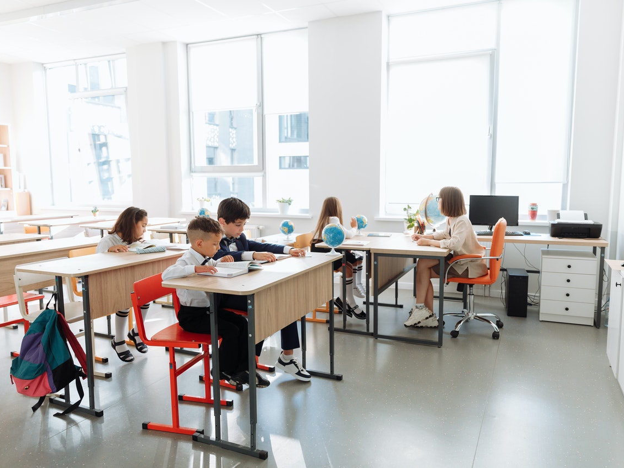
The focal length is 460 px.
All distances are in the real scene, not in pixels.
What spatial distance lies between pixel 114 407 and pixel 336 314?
87.9 inches

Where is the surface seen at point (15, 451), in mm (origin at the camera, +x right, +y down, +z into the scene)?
(-1364, 999, 2123)

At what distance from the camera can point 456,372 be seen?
9.66 feet

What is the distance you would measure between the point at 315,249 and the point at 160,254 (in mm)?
1433

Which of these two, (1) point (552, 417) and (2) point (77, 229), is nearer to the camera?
(1) point (552, 417)

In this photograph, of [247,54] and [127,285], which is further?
[247,54]

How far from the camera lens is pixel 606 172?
4.42m

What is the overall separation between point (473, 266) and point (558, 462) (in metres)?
1.84

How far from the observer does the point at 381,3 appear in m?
4.93

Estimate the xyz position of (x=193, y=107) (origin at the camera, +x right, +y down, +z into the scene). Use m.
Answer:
(-1.71, -1.83, 6.63)

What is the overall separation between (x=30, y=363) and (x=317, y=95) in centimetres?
431

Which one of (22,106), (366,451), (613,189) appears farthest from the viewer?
(22,106)

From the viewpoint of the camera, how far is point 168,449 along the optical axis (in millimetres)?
2120

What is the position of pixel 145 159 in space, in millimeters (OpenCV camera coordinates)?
(-2449, -1088, 6745)

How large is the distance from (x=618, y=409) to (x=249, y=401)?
1981mm

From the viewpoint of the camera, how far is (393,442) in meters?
2.14

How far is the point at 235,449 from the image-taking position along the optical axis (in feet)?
6.87

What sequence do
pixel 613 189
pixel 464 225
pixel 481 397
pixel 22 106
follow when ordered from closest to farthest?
pixel 481 397 → pixel 464 225 → pixel 613 189 → pixel 22 106

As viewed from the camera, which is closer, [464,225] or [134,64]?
[464,225]

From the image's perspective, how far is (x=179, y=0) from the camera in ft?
16.2

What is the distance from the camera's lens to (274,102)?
6149mm

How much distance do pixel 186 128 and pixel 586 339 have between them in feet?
18.3

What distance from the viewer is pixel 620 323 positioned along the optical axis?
2.68 meters
